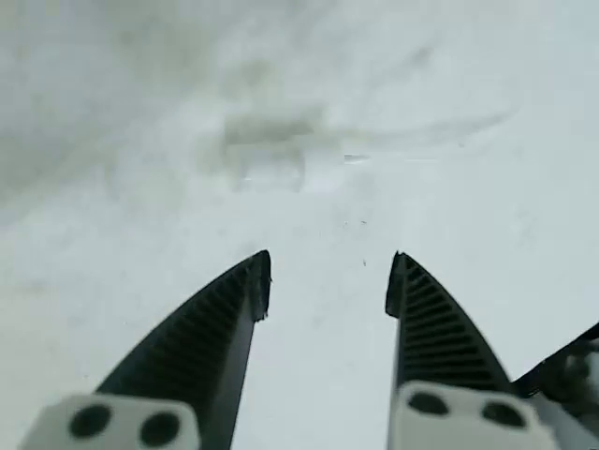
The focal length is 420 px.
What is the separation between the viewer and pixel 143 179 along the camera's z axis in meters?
0.173

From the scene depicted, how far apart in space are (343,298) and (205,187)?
108 millimetres

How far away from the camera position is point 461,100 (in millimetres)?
213

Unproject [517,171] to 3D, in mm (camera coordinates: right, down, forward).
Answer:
(126, -33, 255)

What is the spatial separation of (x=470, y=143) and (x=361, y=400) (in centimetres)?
18.9

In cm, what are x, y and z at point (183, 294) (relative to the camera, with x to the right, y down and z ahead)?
(-6.0, 3.3, 20.3)

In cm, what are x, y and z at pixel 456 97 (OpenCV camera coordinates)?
(7.4, -6.4, 21.1)

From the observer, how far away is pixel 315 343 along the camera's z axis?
0.835 feet

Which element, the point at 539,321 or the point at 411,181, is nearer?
the point at 411,181

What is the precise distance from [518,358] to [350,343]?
0.607ft

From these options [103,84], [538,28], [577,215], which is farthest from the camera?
[577,215]

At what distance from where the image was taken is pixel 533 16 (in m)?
0.207

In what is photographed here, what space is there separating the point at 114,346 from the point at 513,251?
0.251 metres

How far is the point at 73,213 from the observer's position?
0.168 metres

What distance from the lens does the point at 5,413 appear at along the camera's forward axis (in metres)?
0.191

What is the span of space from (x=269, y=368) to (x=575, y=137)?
234 mm

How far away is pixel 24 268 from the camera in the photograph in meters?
0.169

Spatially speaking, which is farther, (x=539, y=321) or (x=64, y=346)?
(x=539, y=321)

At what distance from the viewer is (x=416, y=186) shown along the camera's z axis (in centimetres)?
23.1

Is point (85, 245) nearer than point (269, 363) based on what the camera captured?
Yes

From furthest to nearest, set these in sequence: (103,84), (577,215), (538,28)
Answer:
(577,215) → (538,28) → (103,84)

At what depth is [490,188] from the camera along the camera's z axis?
0.253 meters

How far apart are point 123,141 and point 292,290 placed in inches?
4.45
